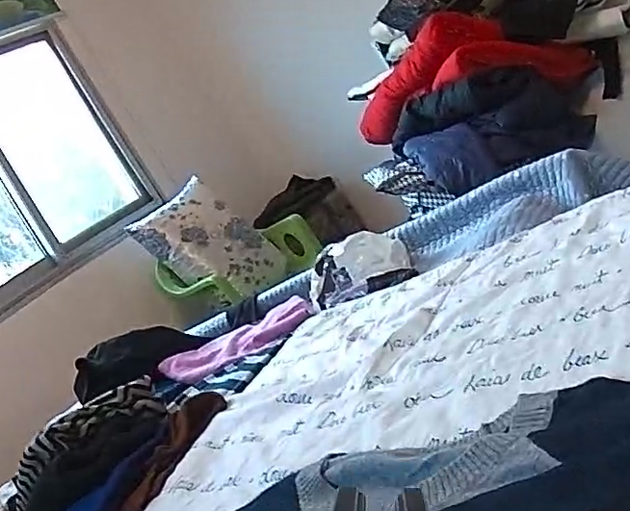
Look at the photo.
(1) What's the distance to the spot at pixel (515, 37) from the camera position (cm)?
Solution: Estimated at 194.4 cm.
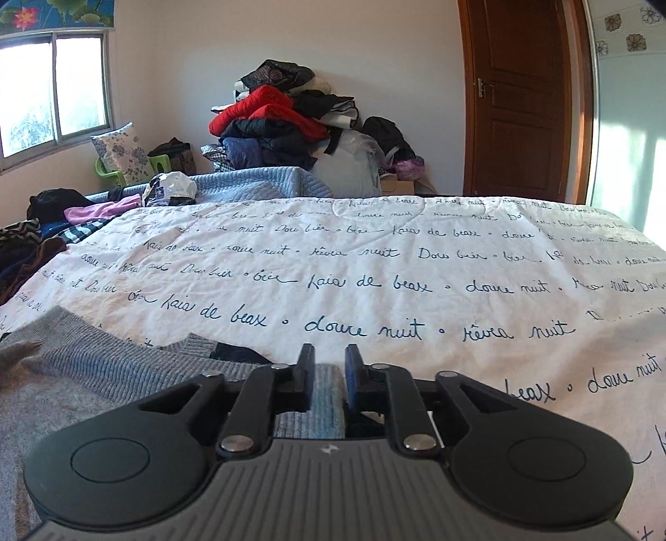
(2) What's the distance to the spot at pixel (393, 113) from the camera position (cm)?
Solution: Estimated at 196.3 cm.
